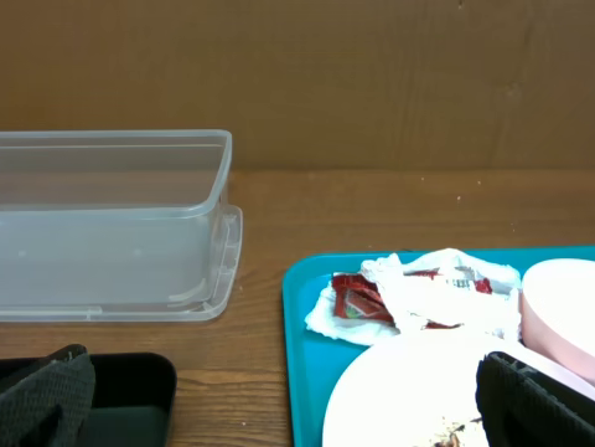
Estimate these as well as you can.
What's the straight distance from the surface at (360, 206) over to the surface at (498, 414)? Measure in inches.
17.1 inches.
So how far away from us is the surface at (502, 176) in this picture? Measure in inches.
23.7 inches.
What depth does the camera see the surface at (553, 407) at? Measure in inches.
2.8 inches.
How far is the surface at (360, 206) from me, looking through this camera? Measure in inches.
20.3 inches.
